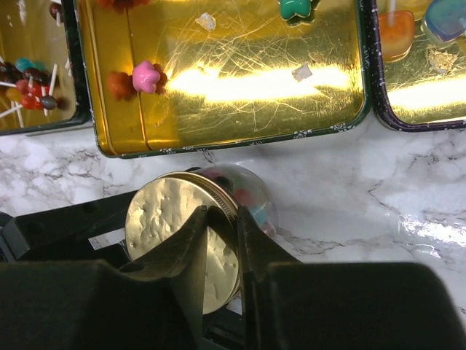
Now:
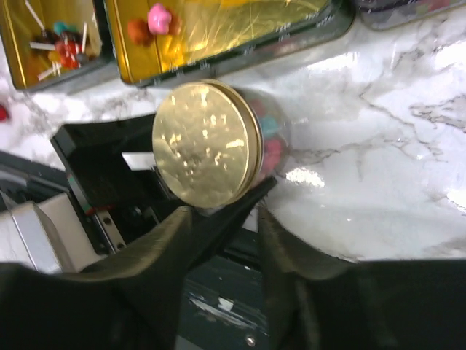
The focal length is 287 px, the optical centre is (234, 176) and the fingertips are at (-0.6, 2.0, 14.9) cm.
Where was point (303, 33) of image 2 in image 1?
[320, 135]
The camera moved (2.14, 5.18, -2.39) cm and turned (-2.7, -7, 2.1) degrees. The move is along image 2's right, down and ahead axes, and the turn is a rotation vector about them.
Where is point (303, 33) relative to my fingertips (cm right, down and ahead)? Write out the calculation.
Same point in image 1: (320, 135)
Lens distortion: small
With the camera's turn undone = (320, 135) rotated by (2.7, 7, -2.1) degrees = (359, 115)
Disparity in y = 115 − 33 = 82 px
Pixels from centre = 115 − 176 = -61 px
Depth = (focal length × move down − pixels from centre × move ahead) ÷ disparity = (287 × 5.18 − (-61) × (-2.39)) ÷ 82 = (1486.66 − 145.79) ÷ 82 = 1340.87 ÷ 82 = 16.4 cm
Right of the camera = (x − centre x) × depth ÷ focal length = (303 − 234) × 16.4 ÷ 287 = 3.9 cm
Down from the camera = (y − centre y) × depth ÷ focal length = (33 − 176) × 16.4 ÷ 287 = -8.2 cm
Offset = (right, down, depth) − fingertips = (3.9, -8.2, 16.4) − (-0.6, 2.0, 14.9) = (4.5, -10.2, 1.5) cm
Is that point where the fingertips would close? no
